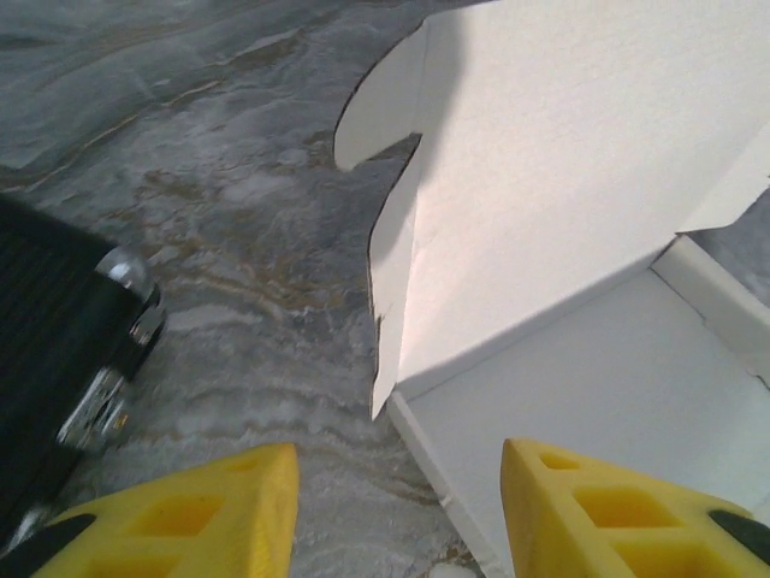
Query: Lateral offset direction of the black case @ [48, 349] relative to the TCP: left or right? Tell me briefly.
Result: My answer: left.
Query: Work out how far left or right the paper box @ [578, 181] is from the claw. In inches, please. Tell me briefly.
Result: About 2.5 inches right.
Query: Looking down the gripper's axis, how far ahead of the tips is the paper box @ [578, 181] (inches)? Tell me briefly.
Result: Something like 3.8 inches.
Query: Would the hand remain short of the black case @ [48, 349] following a 4 inches forward move along its axis? Yes or no?
Result: no
